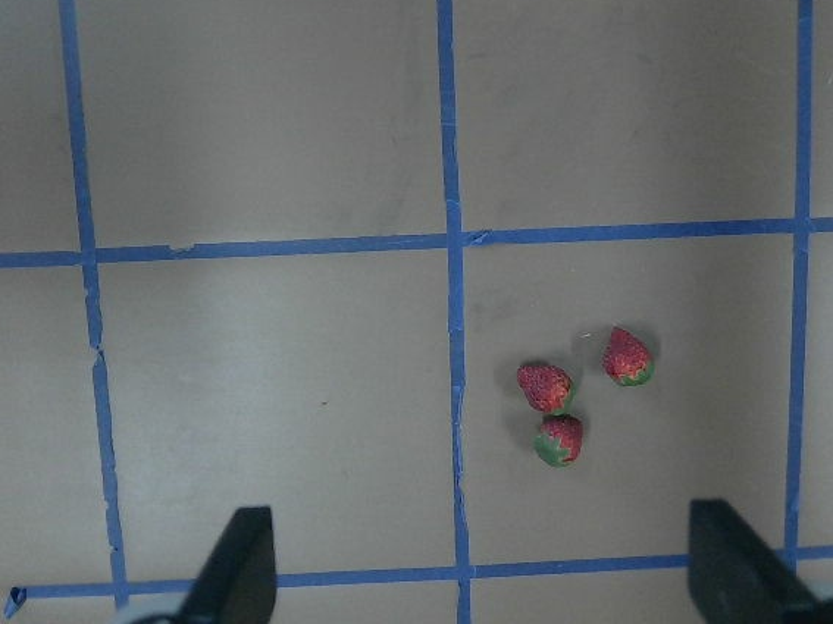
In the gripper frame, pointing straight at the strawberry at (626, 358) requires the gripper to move down.
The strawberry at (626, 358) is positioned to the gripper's right.
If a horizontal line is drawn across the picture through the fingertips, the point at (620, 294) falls above it.
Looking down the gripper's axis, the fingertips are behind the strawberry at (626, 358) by 28.3 cm.
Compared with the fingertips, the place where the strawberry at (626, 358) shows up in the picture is higher.
